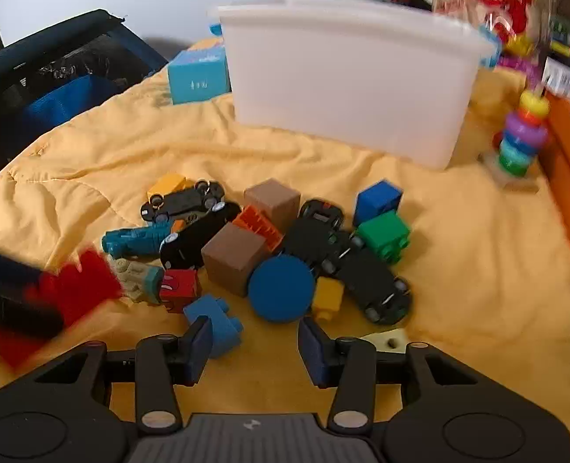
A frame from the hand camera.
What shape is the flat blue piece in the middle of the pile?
Round, like a disc
What distance is the white bin seen at (348, 80) from the camera at, in centimetres? Digits only.
26.9
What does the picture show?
A pile of small colorful blocks and toy pieces lies on a pale orange cloth in front of a white bin, with black gripper fingers at the bottom edge.
Length of the straight line joining the green brick seen at (385, 233) and the pale green block seen at (385, 340), in centimetres? Digits only.
7.0
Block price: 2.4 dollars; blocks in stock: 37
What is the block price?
2.4 dollars
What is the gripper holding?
It doesn't appear to be holding anything.
